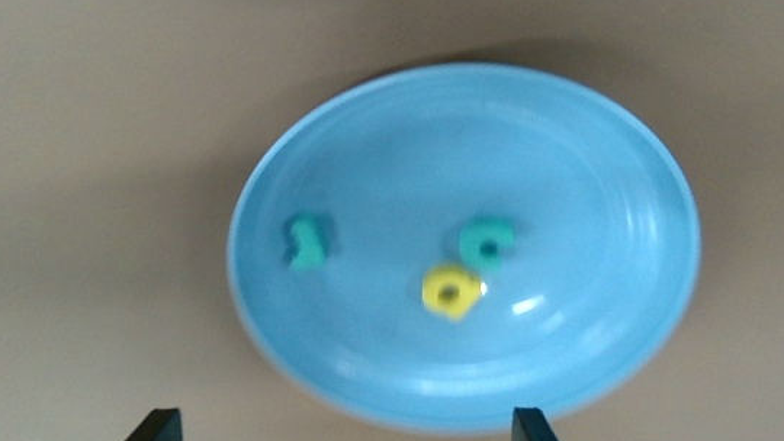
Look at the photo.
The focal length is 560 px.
Is the blue plate @ (465,241) positioned less than 6 centimeters from the arm's fingertips? No.
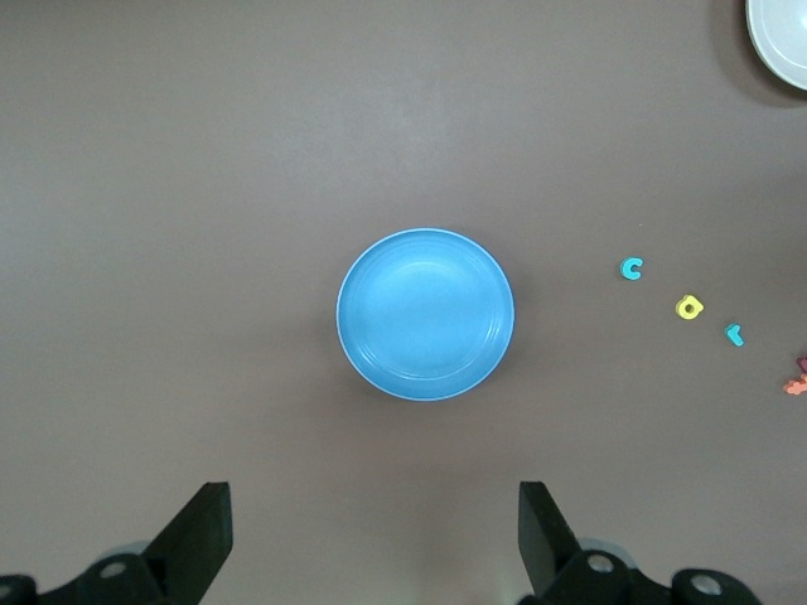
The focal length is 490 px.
Is the blue plate @ (424,305) positioned less than 70 centimeters from the arm's fingertips? Yes.
